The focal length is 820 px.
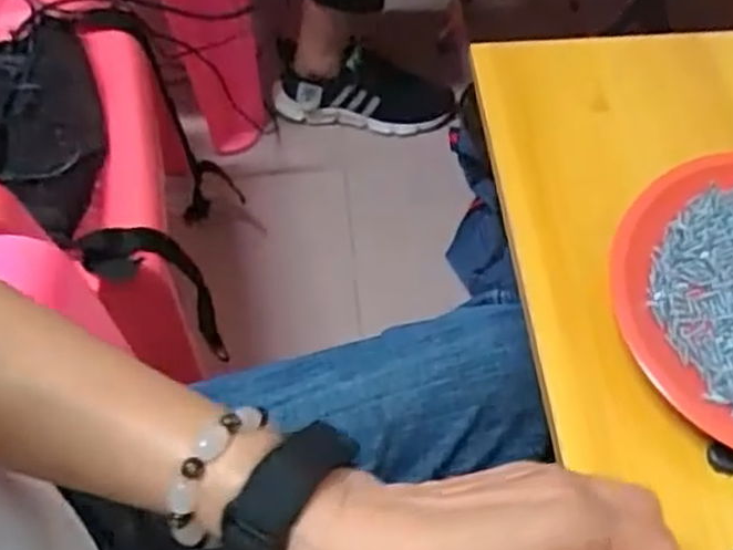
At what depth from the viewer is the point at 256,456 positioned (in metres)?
0.310

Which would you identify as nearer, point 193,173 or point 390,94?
point 193,173

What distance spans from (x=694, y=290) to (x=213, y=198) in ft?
2.365

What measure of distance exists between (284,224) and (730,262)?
75.5 cm

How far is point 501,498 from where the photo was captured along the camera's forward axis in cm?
29.2

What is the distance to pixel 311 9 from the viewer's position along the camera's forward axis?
1.072 metres

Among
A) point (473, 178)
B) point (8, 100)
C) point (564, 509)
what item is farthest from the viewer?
point (473, 178)

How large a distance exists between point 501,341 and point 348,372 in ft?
0.307

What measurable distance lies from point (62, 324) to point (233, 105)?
75.7cm

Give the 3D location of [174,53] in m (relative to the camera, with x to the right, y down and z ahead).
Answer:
(-0.211, -0.248, 0.960)

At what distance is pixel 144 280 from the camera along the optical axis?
694mm

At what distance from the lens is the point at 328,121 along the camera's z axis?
1.170 m

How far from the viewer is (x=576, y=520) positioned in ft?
0.916

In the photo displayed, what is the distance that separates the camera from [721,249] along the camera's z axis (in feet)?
1.466

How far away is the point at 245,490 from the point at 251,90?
79.7 cm

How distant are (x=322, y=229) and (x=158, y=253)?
44.6 cm

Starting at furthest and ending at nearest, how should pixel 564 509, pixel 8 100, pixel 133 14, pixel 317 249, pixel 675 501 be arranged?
pixel 317 249 → pixel 133 14 → pixel 8 100 → pixel 675 501 → pixel 564 509

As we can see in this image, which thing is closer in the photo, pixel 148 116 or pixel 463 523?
pixel 463 523

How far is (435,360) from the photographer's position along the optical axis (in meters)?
0.494

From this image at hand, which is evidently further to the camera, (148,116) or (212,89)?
(212,89)

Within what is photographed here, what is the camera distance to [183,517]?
1.009 ft

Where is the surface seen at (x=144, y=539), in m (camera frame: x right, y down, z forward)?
(-0.116, 0.141, 0.461)

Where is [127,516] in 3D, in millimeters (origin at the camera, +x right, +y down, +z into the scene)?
(-124, 128, 460)
